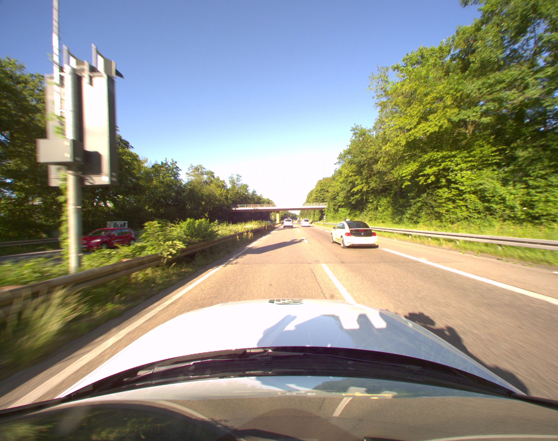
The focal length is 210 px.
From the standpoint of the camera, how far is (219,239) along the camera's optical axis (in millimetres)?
10097

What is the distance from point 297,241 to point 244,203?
67978 millimetres

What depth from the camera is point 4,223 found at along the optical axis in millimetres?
18355

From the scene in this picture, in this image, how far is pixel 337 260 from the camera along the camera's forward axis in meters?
7.68

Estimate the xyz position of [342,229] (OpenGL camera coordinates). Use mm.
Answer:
(3251, -566, -11340)

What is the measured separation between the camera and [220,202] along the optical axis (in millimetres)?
52092

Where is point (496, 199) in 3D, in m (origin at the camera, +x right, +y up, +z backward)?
(12.02, 1.12, -11.76)

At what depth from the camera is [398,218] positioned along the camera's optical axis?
21.5 meters

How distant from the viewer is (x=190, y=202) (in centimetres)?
3939

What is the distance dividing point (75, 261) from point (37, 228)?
20.3 m

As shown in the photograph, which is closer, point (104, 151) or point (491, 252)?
point (104, 151)

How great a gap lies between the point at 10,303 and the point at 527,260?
12309mm

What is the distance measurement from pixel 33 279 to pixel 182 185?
109ft

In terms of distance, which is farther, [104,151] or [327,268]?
[327,268]

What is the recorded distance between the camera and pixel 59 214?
18711 millimetres

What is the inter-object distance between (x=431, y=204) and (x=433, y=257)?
10896 millimetres

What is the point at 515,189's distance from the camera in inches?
423

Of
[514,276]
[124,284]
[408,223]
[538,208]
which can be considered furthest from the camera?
[408,223]

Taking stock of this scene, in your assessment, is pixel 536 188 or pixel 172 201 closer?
pixel 536 188

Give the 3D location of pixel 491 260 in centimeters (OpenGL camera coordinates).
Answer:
(752, -145, -752)

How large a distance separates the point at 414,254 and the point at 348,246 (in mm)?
2730

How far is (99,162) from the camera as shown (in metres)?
4.48

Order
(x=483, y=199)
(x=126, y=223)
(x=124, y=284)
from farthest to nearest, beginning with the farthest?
(x=126, y=223) → (x=483, y=199) → (x=124, y=284)
